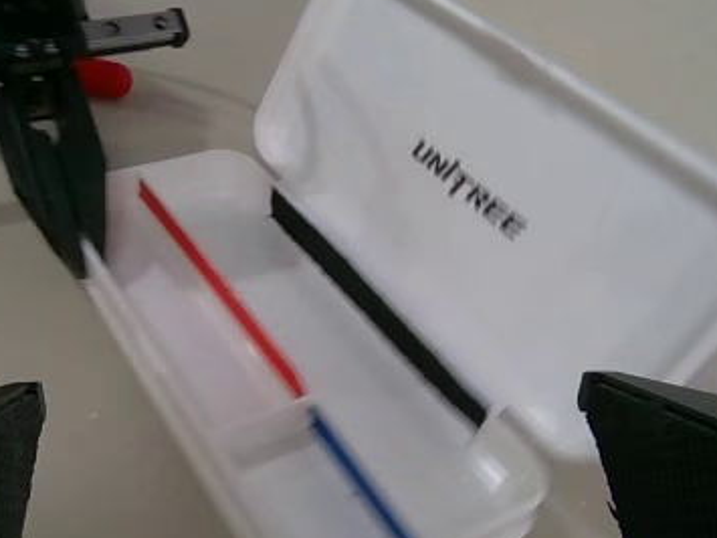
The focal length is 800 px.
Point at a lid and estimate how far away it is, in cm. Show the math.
Location: (542, 233)
Opposite edges: (419, 333), (577, 81)
Size in pixels = √((577 - 419)² + (333 - 81)²) = 297 px
True size ≈ 9.6 cm
Distance = focal length · true size / size in pixels = 800 · 9.6 / 297 = 25.9 cm
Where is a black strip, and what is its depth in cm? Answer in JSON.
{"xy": [314, 243], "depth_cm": 32.0}
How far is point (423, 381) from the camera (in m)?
0.285
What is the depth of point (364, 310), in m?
0.304
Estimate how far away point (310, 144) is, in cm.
31.5
